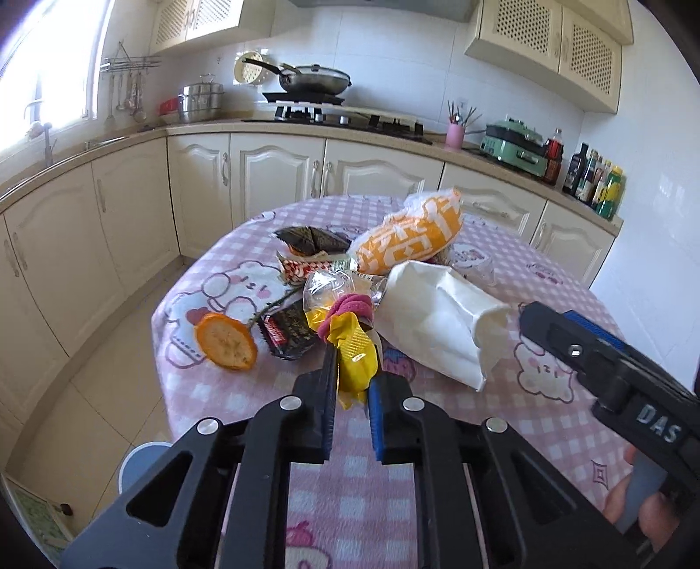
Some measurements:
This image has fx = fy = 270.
- the depth at the table at (390, 503) in millimetres? Roughly is fine.
- 104 millimeters
- the yellow wrapper at (357, 350) further from lens than the spot at pixel (483, 164)
- No
